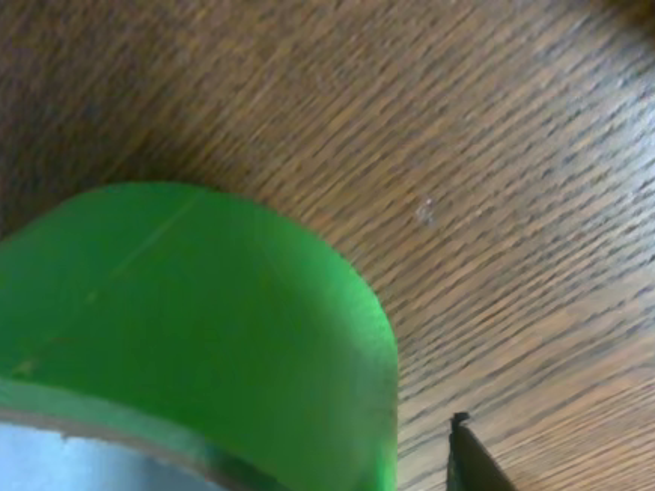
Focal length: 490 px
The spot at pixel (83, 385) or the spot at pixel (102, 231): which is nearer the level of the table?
The spot at pixel (102, 231)
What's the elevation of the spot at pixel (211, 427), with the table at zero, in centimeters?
Roughly 4.5 centimetres
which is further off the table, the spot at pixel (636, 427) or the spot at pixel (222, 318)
The spot at pixel (222, 318)
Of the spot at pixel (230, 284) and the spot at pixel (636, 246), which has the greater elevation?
The spot at pixel (230, 284)
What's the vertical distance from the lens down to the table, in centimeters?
Roughly 8.2 centimetres
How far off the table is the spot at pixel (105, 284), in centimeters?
Roughly 3.2 centimetres
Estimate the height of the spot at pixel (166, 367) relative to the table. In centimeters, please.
Roughly 4.1 centimetres
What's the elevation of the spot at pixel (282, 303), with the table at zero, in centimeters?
Roughly 2.2 centimetres
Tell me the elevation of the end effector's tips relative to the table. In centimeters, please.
Roughly 2.0 centimetres
